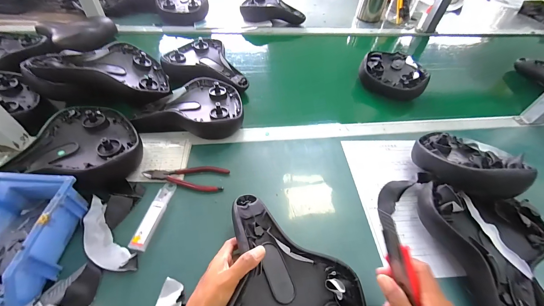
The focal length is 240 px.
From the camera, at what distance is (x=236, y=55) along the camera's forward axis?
80.5cm

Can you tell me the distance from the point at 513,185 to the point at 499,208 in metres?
0.056

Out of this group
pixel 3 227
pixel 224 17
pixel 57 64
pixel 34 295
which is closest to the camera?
pixel 34 295

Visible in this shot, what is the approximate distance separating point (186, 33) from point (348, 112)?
0.908 m

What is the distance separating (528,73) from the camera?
2.688ft

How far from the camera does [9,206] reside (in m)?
0.383

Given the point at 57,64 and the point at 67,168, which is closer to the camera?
the point at 67,168

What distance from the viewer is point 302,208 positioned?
44.7 cm

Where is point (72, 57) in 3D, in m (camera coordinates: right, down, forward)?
(-0.452, -0.216, 0.544)

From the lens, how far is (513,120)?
2.175 feet

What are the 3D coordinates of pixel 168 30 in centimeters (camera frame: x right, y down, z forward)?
(-39.1, -46.4, 90.4)

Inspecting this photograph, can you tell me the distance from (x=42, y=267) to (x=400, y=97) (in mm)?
833

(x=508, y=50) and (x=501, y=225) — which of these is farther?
(x=508, y=50)

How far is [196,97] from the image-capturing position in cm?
58.5

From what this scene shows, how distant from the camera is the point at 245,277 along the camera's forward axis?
0.957 ft

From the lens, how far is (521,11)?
49.78 inches

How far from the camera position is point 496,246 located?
1.238 ft

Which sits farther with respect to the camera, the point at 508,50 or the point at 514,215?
the point at 508,50

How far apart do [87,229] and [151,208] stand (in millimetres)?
97

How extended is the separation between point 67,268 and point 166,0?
0.942 m

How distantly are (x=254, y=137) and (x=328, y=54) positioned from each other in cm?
92.8

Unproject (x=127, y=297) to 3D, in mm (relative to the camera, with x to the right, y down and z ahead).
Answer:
(-205, 205, 339)

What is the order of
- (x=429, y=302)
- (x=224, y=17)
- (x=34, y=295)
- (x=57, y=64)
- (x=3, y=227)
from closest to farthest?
(x=429, y=302), (x=34, y=295), (x=3, y=227), (x=57, y=64), (x=224, y=17)
